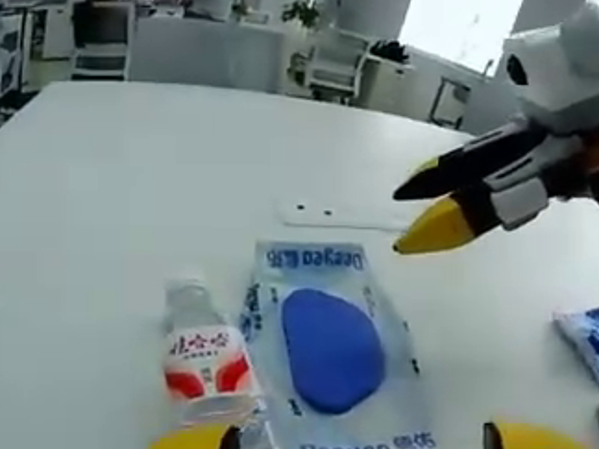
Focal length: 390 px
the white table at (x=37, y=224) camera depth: 13.1 inches
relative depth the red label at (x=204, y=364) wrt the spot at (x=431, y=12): -139.0 inches
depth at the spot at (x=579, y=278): 19.1 inches
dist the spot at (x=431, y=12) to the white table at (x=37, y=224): 176.0 inches
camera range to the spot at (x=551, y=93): 7.3 inches
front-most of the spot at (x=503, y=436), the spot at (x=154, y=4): the spot at (x=503, y=436)
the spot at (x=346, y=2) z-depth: 213.3 inches
